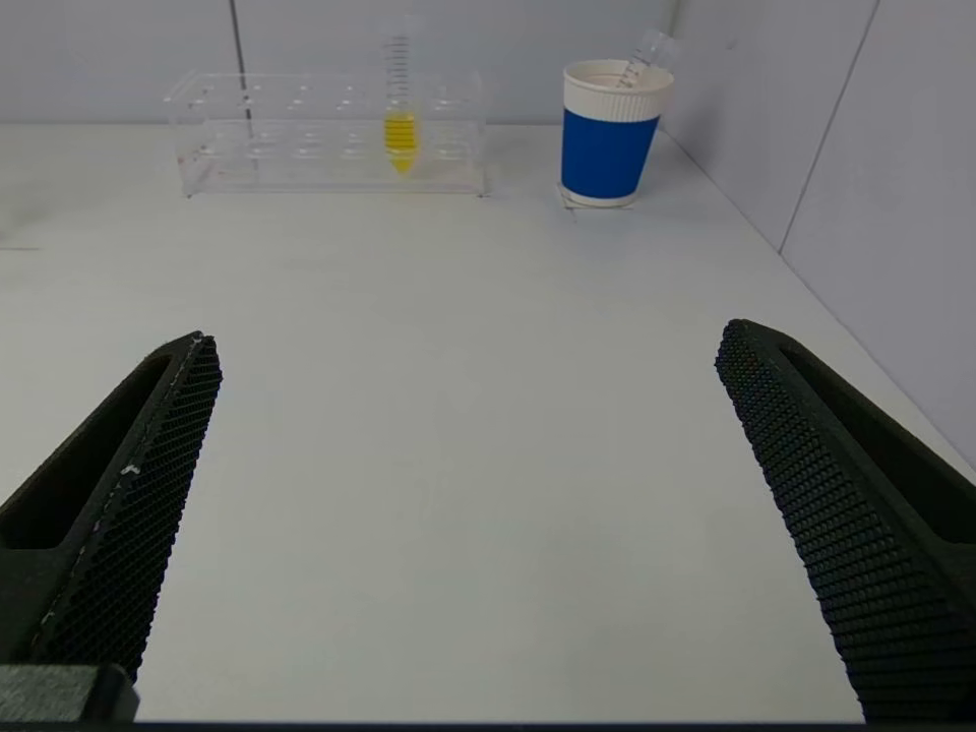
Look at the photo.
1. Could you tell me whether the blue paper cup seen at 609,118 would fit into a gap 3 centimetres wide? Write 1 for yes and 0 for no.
0
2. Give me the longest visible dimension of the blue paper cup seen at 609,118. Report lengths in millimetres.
Roughly 110 millimetres at its longest.
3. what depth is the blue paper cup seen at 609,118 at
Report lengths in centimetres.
Somewhere near 45.7 centimetres.
